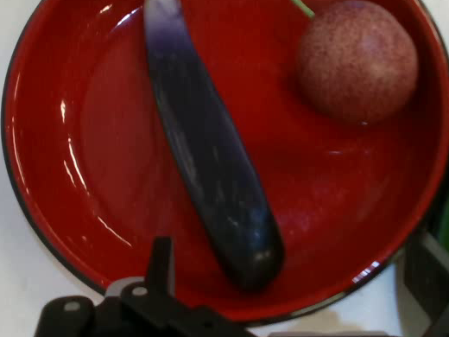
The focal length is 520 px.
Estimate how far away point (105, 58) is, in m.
0.330
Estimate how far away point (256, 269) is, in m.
0.256
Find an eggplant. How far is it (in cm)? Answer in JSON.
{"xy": [214, 164], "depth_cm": 26.3}
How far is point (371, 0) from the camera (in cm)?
30.6
